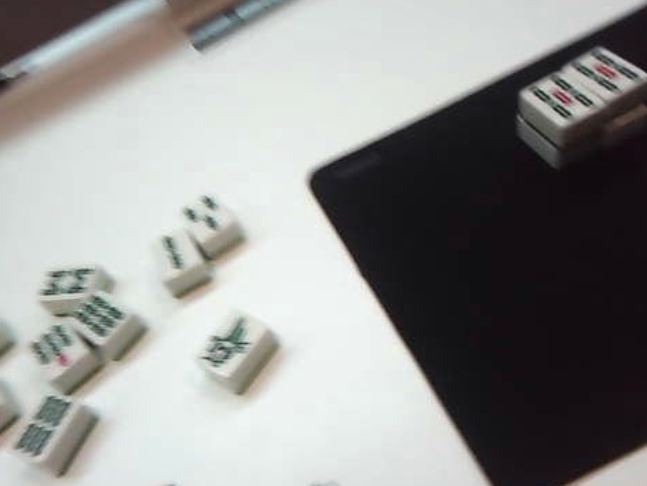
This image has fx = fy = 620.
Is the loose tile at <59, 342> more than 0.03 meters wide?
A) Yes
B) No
A)
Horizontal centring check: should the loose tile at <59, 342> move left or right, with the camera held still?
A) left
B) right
B)
